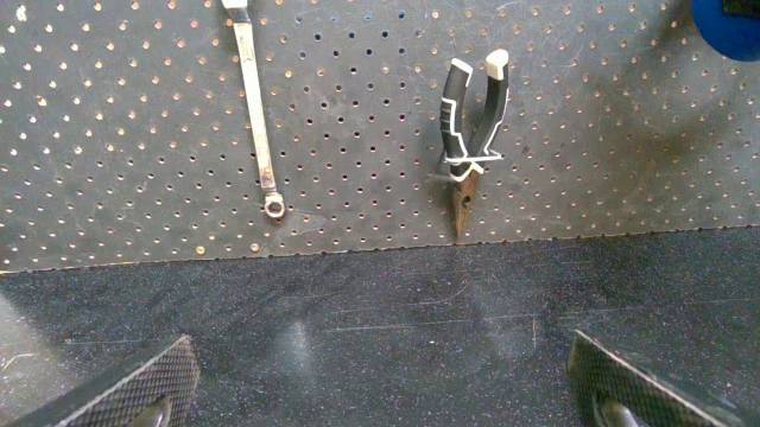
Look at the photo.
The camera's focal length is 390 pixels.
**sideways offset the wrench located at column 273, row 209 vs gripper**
Left: 10.7 centimetres

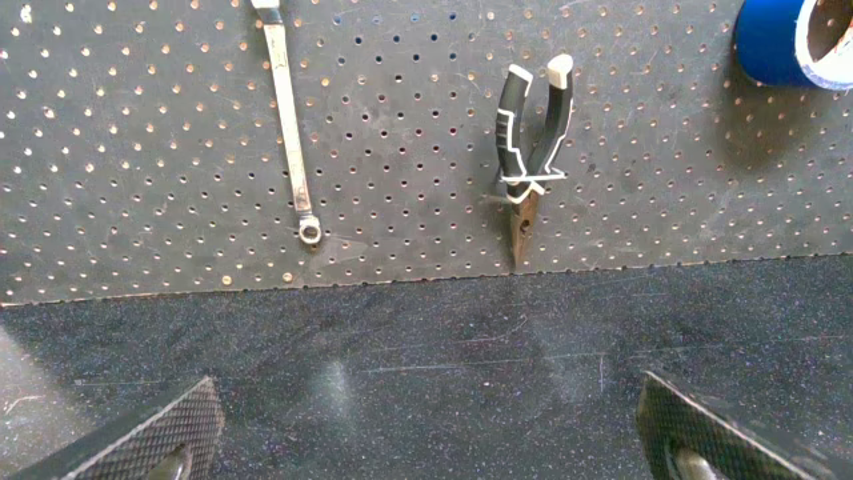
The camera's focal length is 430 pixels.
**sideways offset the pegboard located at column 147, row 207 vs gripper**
Left: 22.9 centimetres

